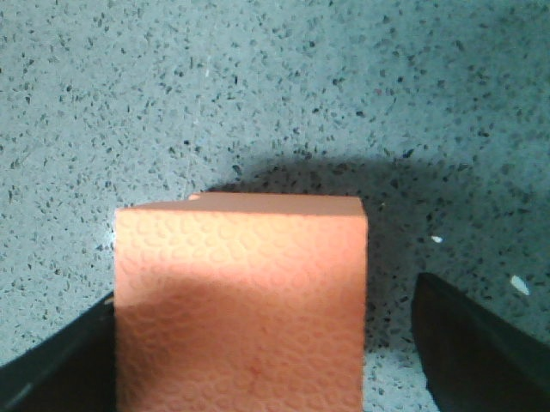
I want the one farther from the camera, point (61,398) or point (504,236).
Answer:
point (504,236)
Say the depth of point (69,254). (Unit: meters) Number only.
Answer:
0.164
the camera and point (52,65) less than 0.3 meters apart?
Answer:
yes
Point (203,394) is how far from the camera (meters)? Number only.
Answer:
0.091
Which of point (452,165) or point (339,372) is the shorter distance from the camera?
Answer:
point (339,372)
